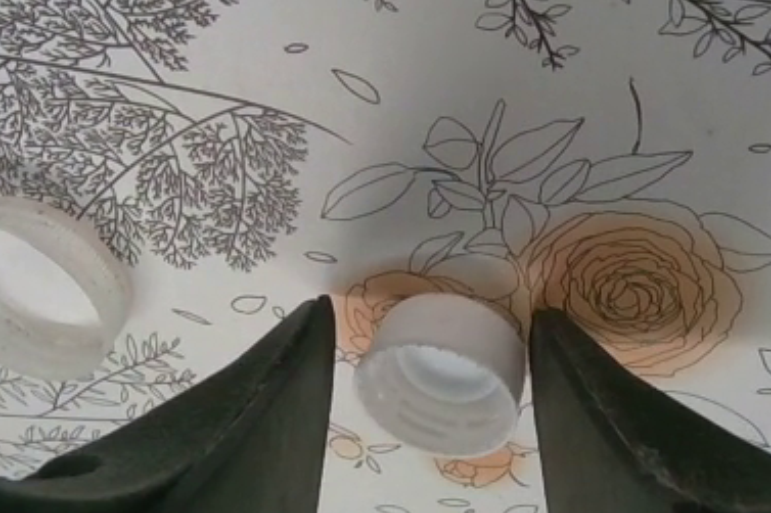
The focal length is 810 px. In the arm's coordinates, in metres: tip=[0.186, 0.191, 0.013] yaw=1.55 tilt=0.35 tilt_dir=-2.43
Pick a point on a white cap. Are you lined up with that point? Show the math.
White cap: pixel (440, 370)
Where the gripper would land: (430, 320)
Gap right in the picture ≈ 0.003 m
Gap up in the picture ≈ -0.006 m
Picture right, in the arm's axes = (cos(yaw), sin(yaw)) = (cos(1.55), sin(1.55)) = (0.021, 1.000)
Picture up, in the arm's axes = (-sin(yaw), cos(yaw)) = (-1.000, 0.021)
Move = gap right · picture right + gap up · picture up = 0.003 · (0.021, 1.000) + (-0.006) · (-1.000, 0.021) = (0.006, 0.003) m
New position = tip + move = (0.186, 0.191) + (0.006, 0.003) = (0.192, 0.194) m
Length of the move = √(0.006² + 0.003²) = 0.007 m
Lined up (within 0.02 m)? 0.007 < 0.02, so yes
